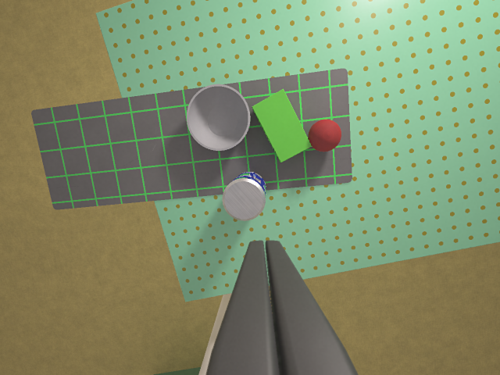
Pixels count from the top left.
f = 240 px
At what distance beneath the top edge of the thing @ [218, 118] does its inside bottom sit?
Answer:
approx. 4.0 cm
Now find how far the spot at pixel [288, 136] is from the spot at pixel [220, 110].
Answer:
approx. 14.0 cm
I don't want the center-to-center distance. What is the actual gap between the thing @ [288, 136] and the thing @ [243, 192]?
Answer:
approx. 4.6 cm
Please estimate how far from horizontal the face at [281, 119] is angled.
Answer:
approx. 0 deg
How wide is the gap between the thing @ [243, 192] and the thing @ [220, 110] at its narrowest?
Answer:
approx. 5.1 cm
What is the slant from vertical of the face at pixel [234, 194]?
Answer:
approx. 90 deg
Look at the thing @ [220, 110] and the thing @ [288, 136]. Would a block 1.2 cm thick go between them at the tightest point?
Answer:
nope
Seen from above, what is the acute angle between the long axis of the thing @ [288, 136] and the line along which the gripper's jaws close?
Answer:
approx. 62 deg
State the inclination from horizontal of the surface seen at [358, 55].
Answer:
approx. 0 deg
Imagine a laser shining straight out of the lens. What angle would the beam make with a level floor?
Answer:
approx. 80 deg
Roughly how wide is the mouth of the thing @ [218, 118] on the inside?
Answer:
approx. 10.6 cm
